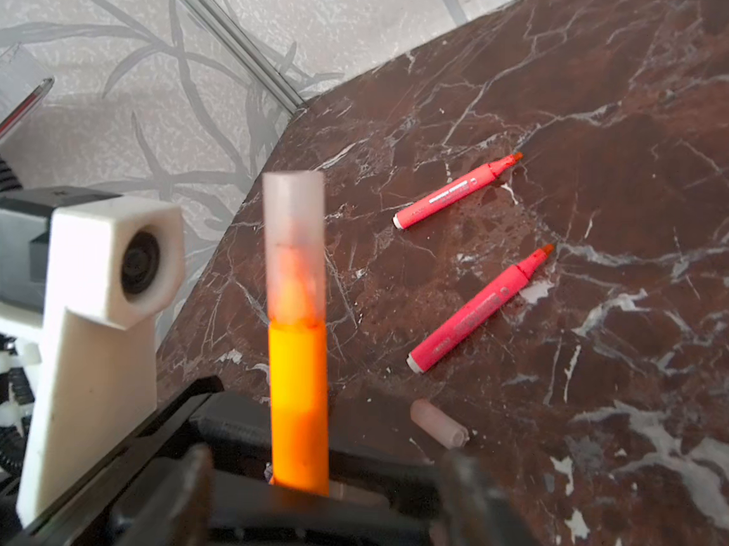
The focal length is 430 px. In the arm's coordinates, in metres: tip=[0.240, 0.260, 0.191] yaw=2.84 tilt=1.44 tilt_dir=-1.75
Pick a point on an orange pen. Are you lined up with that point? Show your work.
Orange pen: at (302, 428)
Spot straight below the gripper: (388, 505)
Error right in the image ≈ -0.011 m
Error up in the image ≈ 0.016 m
Image right, in the arm's axes = (cos(yaw), sin(yaw)) = (cos(2.84), sin(2.84)) = (-0.955, 0.297)
Image up, in the arm's axes = (-sin(yaw), cos(yaw)) = (-0.297, -0.955)
Move = error right · image right + error up · image up = -0.011 · (-0.955, 0.297) + 0.016 · (-0.297, -0.955) = (0.006, -0.019) m
New position = tip + move = (0.240, 0.260) + (0.006, -0.019) = (0.246, 0.241) m
Distance to move = √(0.006² + (-0.019)²) = 0.01992 m
Lined up (within 0.02 m)? 0.01992 < 0.02, so yes
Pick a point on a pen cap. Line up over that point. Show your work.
Pen cap: at (306, 272)
Spot straight below the gripper: (388, 505)
Error right in the image ≈ 0.012 m (as if seen from straight overhead; perspective puts the point's pixel left of the landing spot)
Error up in the image ≈ 0.037 m
Image right, in the arm's axes = (cos(yaw), sin(yaw)) = (cos(2.84), sin(2.84)) = (-0.955, 0.297)
Image up, in the arm's axes = (-sin(yaw), cos(yaw)) = (-0.297, -0.955)
Move = error right · image right + error up · image up = 0.012 · (-0.955, 0.297) + 0.037 · (-0.297, -0.955) = (-0.022, -0.032) m
New position = tip + move = (0.240, 0.260) + (-0.022, -0.032) = (0.218, 0.228) m
Distance to move = √((-0.022)² + (-0.032)²) = 0.039 m
Lined up before moving (within 0.02 m)? 0.039 ≥ 0.02, so no
